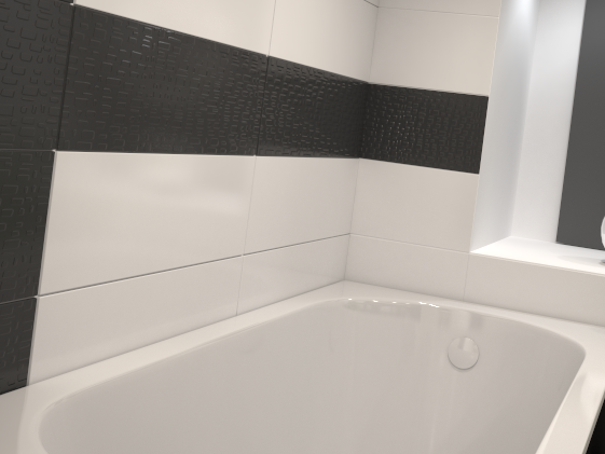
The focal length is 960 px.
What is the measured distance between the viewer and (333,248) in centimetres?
340

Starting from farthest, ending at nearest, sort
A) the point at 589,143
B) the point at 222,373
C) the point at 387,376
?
the point at 589,143
the point at 387,376
the point at 222,373

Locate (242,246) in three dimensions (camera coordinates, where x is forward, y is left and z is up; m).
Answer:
(2.69, 0.17, -0.05)

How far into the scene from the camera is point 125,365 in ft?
6.90

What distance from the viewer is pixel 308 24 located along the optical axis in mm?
2874

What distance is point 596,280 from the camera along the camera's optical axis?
3209 mm

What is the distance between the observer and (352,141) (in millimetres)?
3402

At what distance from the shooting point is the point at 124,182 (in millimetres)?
2086

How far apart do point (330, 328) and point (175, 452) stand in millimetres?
958

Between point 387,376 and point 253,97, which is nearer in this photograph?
point 253,97

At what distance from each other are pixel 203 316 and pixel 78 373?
57 centimetres

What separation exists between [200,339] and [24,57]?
93 cm

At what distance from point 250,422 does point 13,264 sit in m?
1.03

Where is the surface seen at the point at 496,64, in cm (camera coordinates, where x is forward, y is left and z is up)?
(335, -69, 58)

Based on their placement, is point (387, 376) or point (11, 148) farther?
point (387, 376)

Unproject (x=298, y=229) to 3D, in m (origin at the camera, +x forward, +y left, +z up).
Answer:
(3.05, 0.01, -0.01)

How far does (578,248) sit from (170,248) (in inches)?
86.4

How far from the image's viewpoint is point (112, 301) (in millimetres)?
2125

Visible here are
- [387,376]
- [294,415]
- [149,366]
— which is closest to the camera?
[149,366]

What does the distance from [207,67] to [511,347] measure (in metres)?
1.46

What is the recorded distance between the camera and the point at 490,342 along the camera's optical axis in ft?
10.5

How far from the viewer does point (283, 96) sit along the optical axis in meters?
2.78

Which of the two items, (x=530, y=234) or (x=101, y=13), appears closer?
(x=101, y=13)
